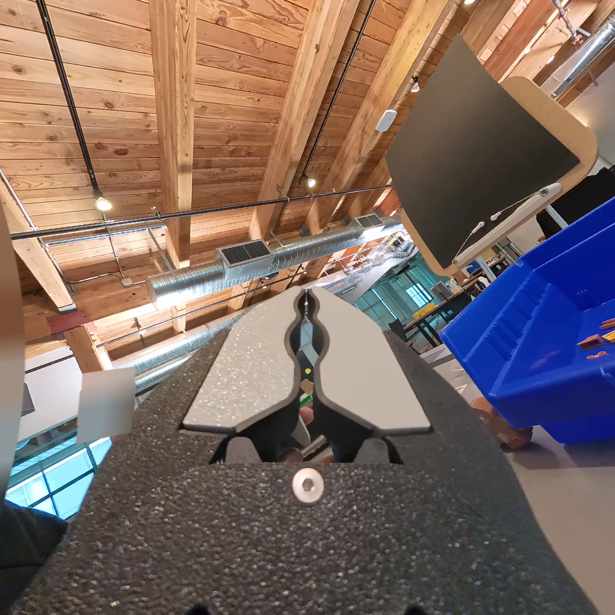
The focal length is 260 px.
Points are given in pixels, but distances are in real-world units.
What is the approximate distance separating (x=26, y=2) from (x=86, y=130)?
2.217 ft

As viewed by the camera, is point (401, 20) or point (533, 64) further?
point (533, 64)

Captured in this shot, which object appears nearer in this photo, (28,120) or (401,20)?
(28,120)

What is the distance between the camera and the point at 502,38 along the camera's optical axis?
3879 millimetres

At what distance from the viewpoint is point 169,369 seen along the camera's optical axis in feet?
16.354

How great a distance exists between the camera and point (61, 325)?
275.7 cm

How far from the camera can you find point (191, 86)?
181.1 centimetres

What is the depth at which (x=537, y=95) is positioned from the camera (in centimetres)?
42.1

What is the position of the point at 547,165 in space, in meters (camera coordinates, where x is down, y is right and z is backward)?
(-0.233, 0.396, -0.425)

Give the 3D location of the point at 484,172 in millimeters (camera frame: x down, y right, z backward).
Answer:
(-267, 350, -510)

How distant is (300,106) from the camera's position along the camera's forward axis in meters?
2.569

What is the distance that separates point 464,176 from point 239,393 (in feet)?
2.175

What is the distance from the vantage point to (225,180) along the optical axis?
3.087m

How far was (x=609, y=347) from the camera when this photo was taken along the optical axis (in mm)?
232

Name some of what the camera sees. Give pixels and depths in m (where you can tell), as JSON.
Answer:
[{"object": "wooden ceiling", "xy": [199, 116]}, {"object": "silver duct", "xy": [266, 263], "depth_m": 3.512}]

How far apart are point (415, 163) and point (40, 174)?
282.5 cm

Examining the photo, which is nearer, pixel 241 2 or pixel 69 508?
pixel 241 2

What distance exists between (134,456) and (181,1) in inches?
92.32
